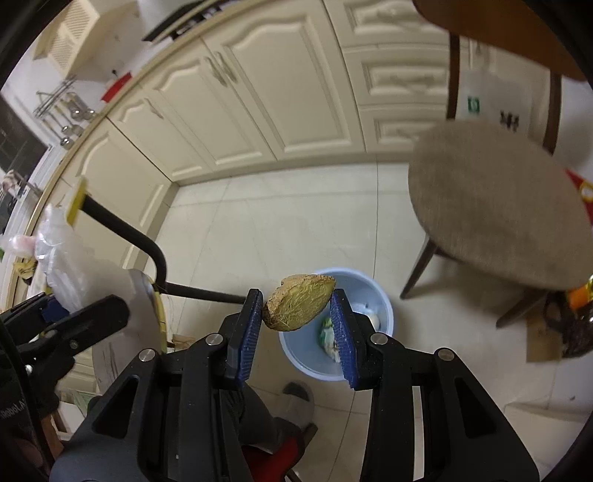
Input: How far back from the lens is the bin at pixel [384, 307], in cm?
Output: 48.3 cm.
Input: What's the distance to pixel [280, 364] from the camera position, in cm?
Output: 69.8 cm.
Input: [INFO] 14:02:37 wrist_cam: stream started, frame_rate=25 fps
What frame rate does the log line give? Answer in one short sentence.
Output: The log line gives a frame rate of 25 fps.
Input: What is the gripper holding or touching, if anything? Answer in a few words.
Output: A lumpy yellowish-brown object.
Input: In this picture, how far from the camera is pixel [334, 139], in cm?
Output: 85.1 cm.
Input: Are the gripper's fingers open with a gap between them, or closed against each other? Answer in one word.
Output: Open
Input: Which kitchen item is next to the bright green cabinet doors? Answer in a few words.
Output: The cabinet doors are cream, not green.
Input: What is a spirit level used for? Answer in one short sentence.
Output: A spirit level is used to check whether a surface is horizontal or vertical.
